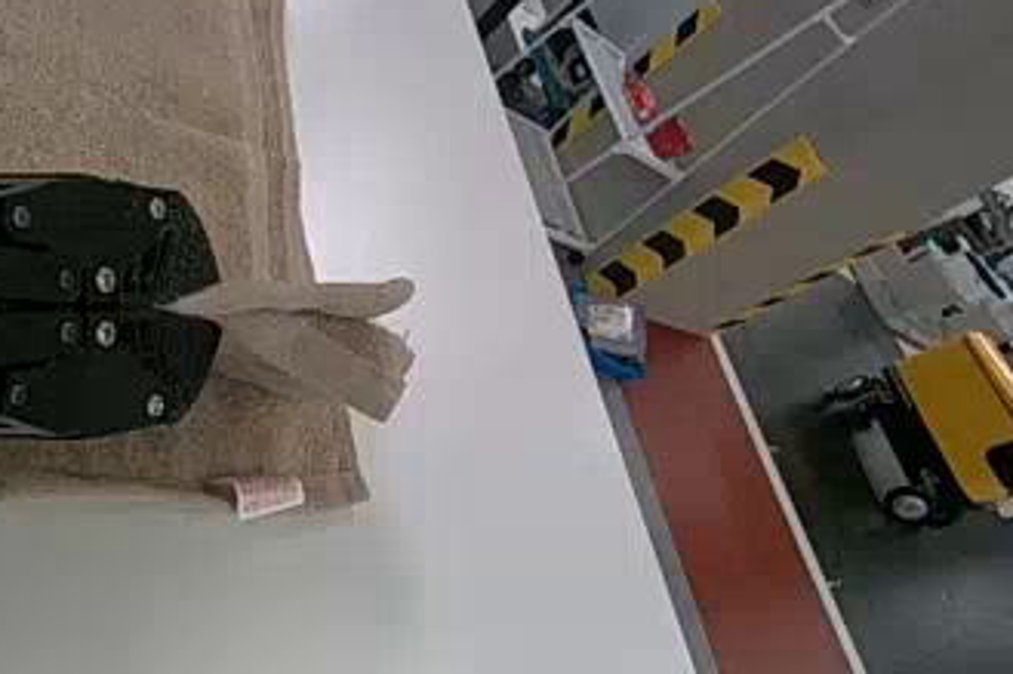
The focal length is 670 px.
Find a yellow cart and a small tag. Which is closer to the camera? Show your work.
Yellow cart: pixel (962, 447), depth ≈ 307.6 cm
Small tag: pixel (263, 497), depth ≈ 24.5 cm
Comparison: 24.5 < 307.6
Closer to the camera: small tag
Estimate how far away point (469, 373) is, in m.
0.377
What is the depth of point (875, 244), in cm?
232.4
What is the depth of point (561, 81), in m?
2.591
